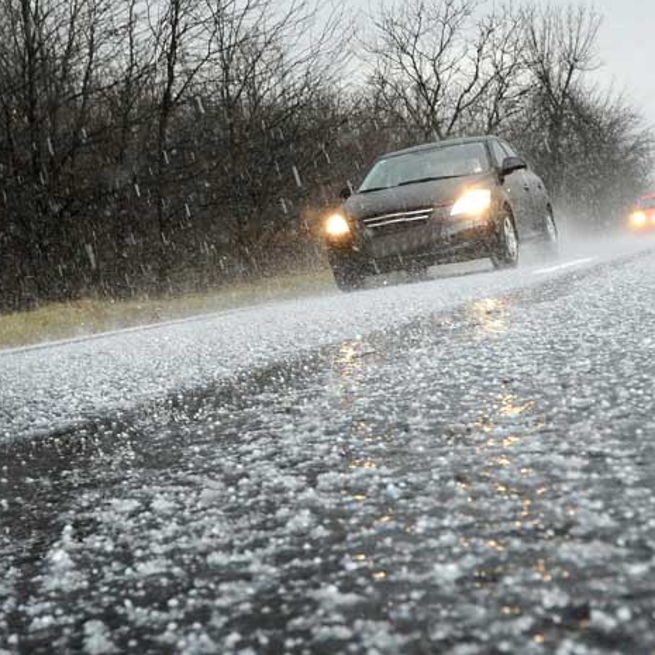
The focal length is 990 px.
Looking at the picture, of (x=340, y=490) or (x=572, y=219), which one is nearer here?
(x=340, y=490)

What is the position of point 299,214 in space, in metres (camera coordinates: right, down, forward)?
(-0.51, -2.06, 18.16)

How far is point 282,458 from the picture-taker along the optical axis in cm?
244

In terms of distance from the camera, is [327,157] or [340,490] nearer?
[340,490]

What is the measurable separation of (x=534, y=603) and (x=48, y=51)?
15.3 metres

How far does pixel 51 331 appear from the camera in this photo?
9.85 m

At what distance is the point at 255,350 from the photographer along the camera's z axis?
542 centimetres

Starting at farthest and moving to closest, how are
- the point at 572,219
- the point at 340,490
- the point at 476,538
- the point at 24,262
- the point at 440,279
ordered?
the point at 572,219, the point at 24,262, the point at 440,279, the point at 340,490, the point at 476,538

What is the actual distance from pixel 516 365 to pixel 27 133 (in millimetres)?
13431

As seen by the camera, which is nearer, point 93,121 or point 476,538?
point 476,538

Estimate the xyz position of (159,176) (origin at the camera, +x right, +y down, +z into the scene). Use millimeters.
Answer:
(-2714, -2439, 16126)

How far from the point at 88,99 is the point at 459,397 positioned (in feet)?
45.5

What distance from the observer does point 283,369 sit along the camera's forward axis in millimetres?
4370

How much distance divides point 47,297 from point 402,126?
13.1m

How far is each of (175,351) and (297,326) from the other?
104 cm

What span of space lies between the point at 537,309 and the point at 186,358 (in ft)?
6.45

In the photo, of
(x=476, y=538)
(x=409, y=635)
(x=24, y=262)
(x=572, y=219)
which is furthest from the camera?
(x=572, y=219)

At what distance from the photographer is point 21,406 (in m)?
4.31

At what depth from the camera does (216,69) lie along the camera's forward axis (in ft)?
55.8

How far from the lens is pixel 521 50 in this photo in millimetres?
35015

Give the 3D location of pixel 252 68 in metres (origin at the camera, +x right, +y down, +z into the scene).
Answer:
(-1.30, -4.52, 17.40)

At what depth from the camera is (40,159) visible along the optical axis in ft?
50.2

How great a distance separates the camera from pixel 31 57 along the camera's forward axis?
14.8 metres
